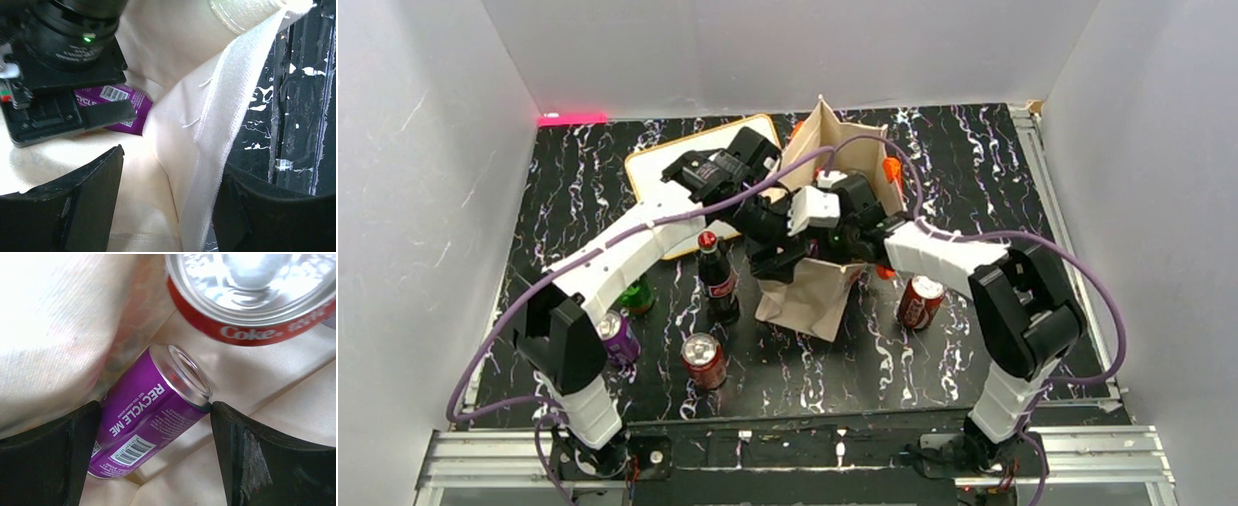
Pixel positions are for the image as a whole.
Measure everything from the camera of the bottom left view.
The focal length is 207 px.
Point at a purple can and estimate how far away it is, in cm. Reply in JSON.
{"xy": [152, 427], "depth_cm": 13.0}
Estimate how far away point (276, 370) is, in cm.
15.9
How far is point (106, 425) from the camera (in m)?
0.140
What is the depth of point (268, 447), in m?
0.073
